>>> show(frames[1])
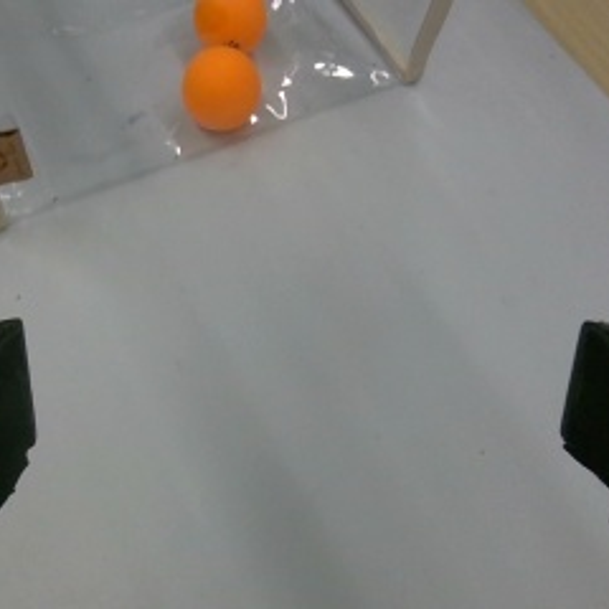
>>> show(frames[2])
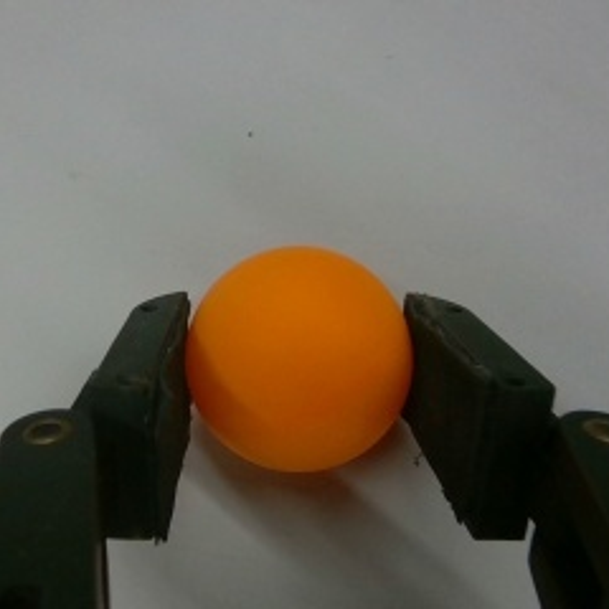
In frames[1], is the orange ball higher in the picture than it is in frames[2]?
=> Yes.
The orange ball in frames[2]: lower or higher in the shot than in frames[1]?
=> Lower.
